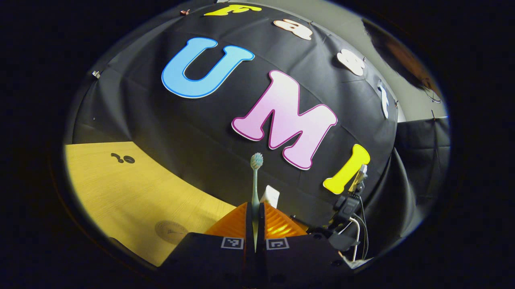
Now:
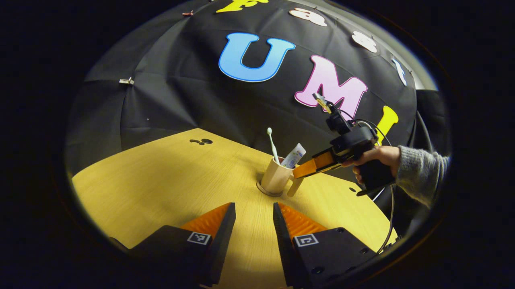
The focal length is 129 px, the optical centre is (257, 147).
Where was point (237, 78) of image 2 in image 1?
[172, 90]
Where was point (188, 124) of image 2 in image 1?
[124, 134]
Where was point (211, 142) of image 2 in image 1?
[133, 161]
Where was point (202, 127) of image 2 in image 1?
[136, 142]
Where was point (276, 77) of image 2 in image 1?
[215, 95]
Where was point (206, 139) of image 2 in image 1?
[129, 157]
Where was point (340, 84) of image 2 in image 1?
[300, 112]
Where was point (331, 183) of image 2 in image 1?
hidden
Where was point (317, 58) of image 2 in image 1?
[277, 74]
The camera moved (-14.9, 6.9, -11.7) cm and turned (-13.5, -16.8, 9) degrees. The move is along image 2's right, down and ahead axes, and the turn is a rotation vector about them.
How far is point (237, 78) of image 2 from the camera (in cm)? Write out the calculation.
Same point in image 1: (172, 90)
Lens distortion: too large to triangulate
Depth ≈ 48.5 cm
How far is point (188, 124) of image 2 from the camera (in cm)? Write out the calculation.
Same point in image 1: (124, 134)
Lens distortion: too large to triangulate
Depth ≈ 63.3 cm
